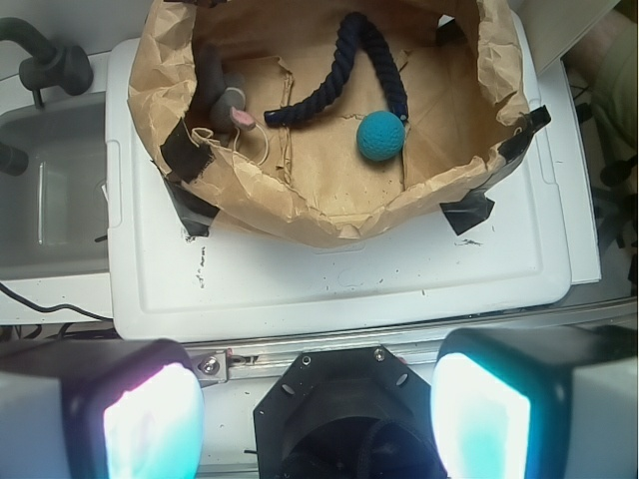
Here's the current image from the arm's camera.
Give the depth of the paper enclosure located at (329, 223) relative to the camera.
=> Close to 0.158 metres.
Find the depth of the blue ball.
=> The camera is 0.260 metres from the blue ball.
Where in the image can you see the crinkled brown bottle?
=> I can't spot any crinkled brown bottle.
Find the stuffed mouse and give the pixel.
=> (222, 95)
